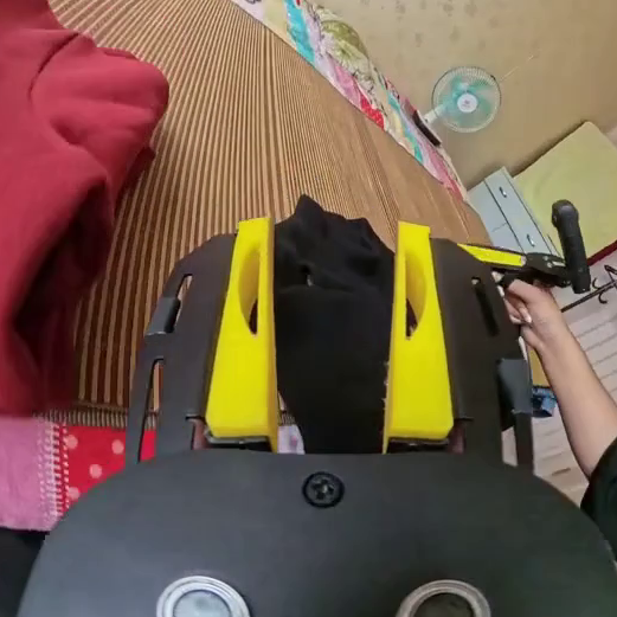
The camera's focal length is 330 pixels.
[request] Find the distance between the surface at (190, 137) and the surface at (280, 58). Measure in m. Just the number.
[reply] 0.58
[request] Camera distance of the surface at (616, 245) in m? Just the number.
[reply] 2.34
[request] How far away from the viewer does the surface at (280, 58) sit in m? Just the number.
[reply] 0.77
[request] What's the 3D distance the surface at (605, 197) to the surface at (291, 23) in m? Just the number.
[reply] 3.06
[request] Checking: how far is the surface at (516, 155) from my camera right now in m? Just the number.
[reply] 2.67
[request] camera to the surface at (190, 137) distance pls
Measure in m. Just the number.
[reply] 0.42
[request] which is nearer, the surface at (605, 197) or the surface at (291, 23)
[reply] surface at (291, 23)
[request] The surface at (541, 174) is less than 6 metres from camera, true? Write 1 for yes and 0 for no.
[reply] 1
